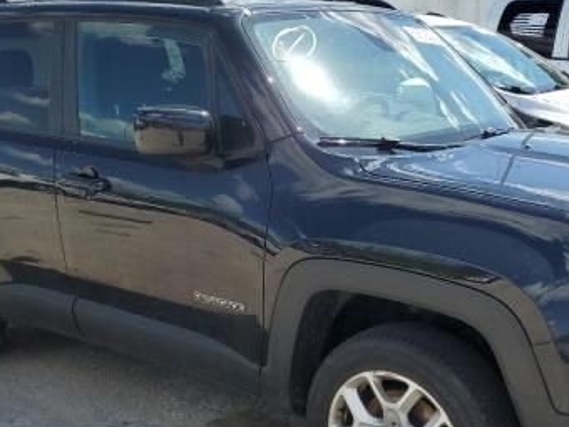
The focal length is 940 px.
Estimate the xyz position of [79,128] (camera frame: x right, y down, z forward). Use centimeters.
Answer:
(-87, -36, 407)

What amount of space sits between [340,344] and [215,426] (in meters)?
1.09

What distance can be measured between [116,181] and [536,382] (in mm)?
1907

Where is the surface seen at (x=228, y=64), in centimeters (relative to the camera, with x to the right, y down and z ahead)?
(-21, -55, 355)

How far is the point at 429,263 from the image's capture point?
9.39 feet

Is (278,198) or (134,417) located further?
(134,417)

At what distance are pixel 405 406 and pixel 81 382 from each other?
222 centimetres

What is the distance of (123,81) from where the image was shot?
155 inches

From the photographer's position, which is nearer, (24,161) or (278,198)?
(278,198)

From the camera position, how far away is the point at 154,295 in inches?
148

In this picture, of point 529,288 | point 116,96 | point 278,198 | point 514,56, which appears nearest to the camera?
point 529,288

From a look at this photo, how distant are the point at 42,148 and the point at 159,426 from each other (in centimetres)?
132

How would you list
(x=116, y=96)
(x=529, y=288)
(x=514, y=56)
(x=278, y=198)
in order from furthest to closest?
1. (x=514, y=56)
2. (x=116, y=96)
3. (x=278, y=198)
4. (x=529, y=288)

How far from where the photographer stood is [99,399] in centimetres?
449

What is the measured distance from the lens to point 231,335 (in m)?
3.51

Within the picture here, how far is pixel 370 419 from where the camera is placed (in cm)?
310

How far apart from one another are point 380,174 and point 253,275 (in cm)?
61

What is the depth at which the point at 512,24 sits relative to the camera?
940 cm

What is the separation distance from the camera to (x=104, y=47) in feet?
13.2

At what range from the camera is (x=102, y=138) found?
13.0ft

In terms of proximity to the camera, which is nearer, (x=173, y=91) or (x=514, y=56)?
(x=173, y=91)

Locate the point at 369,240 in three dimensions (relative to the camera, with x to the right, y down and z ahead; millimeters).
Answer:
(271, 86, 3001)

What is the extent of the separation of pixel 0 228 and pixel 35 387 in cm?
83
